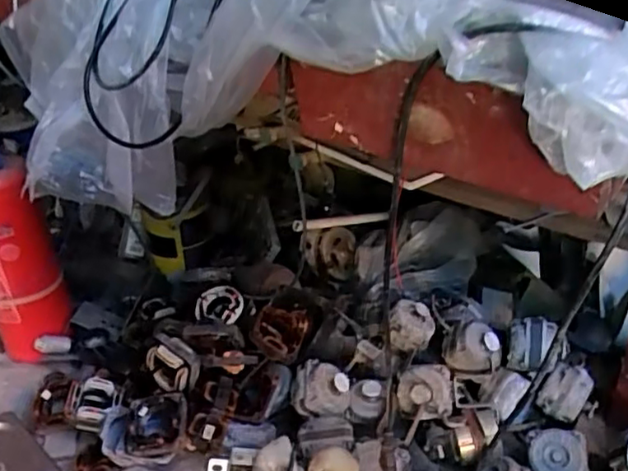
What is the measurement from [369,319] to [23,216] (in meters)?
0.601

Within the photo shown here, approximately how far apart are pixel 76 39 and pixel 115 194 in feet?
0.610

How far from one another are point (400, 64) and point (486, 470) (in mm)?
596

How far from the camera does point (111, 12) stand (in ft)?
2.266

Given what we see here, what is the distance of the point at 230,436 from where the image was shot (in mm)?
916

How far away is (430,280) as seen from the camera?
1190 millimetres

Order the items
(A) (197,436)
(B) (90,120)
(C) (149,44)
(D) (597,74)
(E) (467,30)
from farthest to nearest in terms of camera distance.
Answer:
(A) (197,436), (B) (90,120), (C) (149,44), (E) (467,30), (D) (597,74)

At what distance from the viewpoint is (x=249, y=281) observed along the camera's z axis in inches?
50.84

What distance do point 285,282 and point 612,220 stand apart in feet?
2.050

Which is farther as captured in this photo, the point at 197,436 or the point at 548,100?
the point at 197,436

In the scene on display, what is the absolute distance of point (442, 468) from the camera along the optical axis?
93.0 centimetres

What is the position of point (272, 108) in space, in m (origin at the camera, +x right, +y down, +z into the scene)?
(-0.071, -0.220, 1.091)

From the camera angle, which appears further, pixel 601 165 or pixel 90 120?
pixel 90 120

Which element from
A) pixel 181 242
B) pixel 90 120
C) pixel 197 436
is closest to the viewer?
pixel 90 120

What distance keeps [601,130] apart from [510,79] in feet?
0.259

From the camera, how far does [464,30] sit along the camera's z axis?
0.499 meters

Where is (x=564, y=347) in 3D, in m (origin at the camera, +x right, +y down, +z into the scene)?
(0.395, 0.177, 0.974)

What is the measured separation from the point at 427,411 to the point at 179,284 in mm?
578

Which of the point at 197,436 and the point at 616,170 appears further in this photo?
the point at 197,436

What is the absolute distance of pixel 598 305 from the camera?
1.077 metres

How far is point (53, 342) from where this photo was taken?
1129mm

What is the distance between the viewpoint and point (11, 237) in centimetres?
101.0

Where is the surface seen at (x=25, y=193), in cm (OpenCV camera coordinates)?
(-33.6, -4.9, 74.7)
